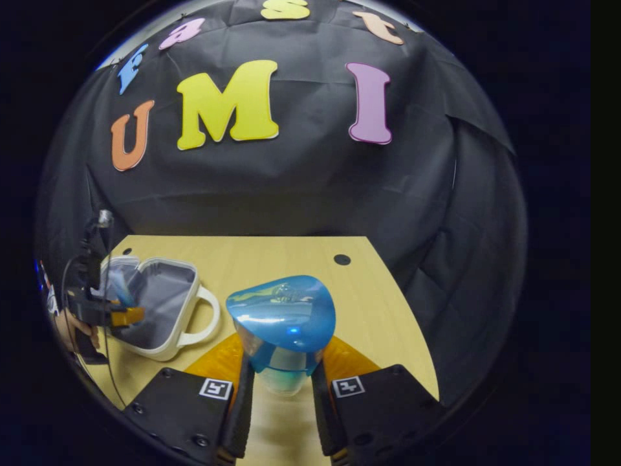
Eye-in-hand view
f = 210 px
In this image, the depth of point (163,245) is roughly 659 millimetres.
Looking through the camera, the blue bottle near (284,330) is about 69 millimetres away.
The estimated depth of point (261,346) from the camera is 71 millimetres.
The estimated depth of point (273,246) from the camera is 710 millimetres.
From point (459,248) to the blue bottle near (284,330) it is 962 millimetres.
Point (405,123) sits 600 millimetres from the camera.
The distance from the camera to point (459,248) comes out to 762 millimetres.
In the depth comparison of point (201,338) and point (403,277), the closer one is point (201,338).
